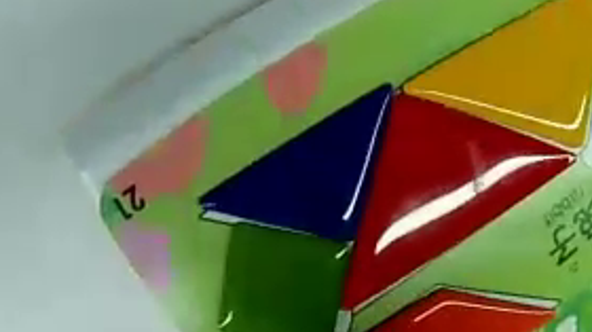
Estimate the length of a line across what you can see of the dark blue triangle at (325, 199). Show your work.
Real size ≈ 3.2 cm
Opposite edges: (290, 140), (350, 241)
Size in the image = √((350 - 290)² + (241 - 140)²) = 117 px
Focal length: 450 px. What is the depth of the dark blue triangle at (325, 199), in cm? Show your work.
Depth = focal length × real size / size in the image = 450 × 3.2 / 117 = 12.3 cm
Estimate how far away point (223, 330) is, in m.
0.121
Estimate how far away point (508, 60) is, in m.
0.126
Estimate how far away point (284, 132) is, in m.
0.117
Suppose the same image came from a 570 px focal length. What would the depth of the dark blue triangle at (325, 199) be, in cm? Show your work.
Depth = focal length × real size / size in the image = 570 × 3.2 / 117 = 15.6 cm
